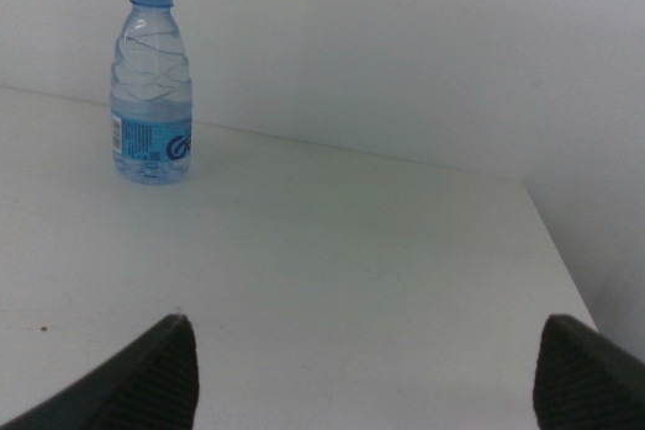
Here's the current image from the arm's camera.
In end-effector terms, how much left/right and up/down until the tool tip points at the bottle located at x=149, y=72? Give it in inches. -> Jog 6 inches left and 1 inch up.
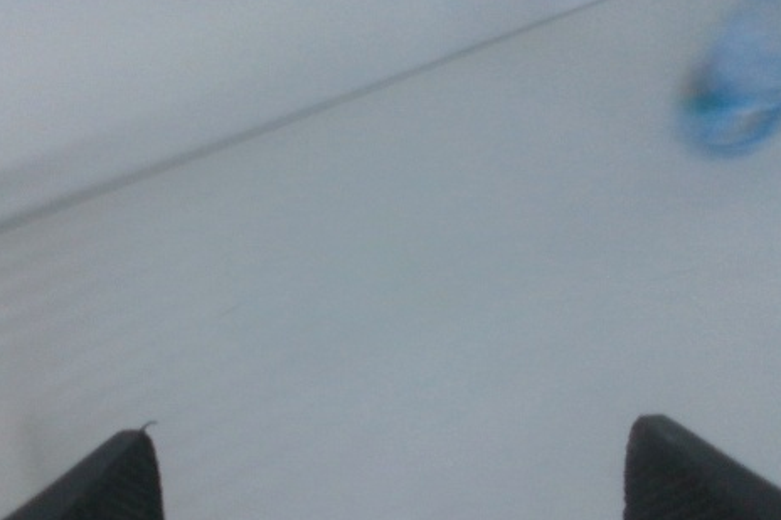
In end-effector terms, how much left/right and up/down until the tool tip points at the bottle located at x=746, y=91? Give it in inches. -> Jog 9 inches right and 1 inch up.
